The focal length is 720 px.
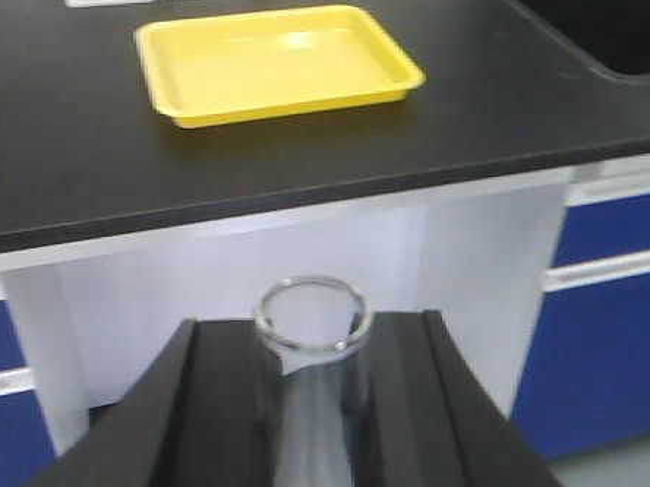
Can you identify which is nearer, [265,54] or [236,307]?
[265,54]

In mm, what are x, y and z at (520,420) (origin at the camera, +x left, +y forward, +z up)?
(-316, 1212, -286)

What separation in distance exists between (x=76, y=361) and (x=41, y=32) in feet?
1.827

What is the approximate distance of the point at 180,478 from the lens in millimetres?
88

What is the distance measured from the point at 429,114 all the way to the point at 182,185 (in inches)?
12.42

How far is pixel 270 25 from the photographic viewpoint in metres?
1.005

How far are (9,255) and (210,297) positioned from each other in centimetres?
64.0

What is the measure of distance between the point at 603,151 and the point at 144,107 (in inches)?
21.23

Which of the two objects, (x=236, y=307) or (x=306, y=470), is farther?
(x=236, y=307)

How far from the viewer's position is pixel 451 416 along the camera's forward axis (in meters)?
0.093

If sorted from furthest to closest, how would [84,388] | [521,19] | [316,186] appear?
[84,388]
[521,19]
[316,186]

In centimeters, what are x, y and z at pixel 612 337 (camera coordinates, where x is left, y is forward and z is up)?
(-43.8, 113.4, -14.2)

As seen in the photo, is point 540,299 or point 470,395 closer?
point 470,395

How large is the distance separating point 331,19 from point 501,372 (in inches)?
24.37

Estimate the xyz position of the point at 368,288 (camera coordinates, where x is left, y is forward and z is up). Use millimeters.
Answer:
(-85, 1435, -90)

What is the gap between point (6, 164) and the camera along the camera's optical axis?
76.0 centimetres

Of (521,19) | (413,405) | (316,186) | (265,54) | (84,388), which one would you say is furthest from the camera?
(84,388)

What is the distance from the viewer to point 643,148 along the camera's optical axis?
2.791 ft

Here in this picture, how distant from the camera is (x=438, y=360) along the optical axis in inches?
4.08

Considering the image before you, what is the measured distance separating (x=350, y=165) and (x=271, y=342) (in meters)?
0.682

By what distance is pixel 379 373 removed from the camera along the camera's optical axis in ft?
0.329

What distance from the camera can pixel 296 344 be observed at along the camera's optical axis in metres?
0.105

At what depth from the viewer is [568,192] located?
2.968ft
